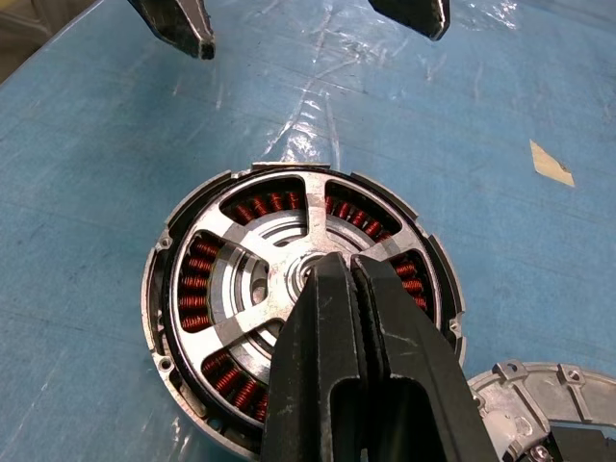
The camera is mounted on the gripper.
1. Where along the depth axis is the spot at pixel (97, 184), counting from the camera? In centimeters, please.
Maybe 15.2 centimeters.
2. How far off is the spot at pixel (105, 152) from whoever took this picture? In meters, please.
Roughly 0.161 meters.
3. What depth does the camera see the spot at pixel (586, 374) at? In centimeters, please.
Around 11.0 centimeters.
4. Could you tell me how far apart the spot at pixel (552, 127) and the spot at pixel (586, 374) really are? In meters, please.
Close to 0.203 meters.
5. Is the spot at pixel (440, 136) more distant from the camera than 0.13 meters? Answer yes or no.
yes
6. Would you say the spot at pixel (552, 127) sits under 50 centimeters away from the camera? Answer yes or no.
yes
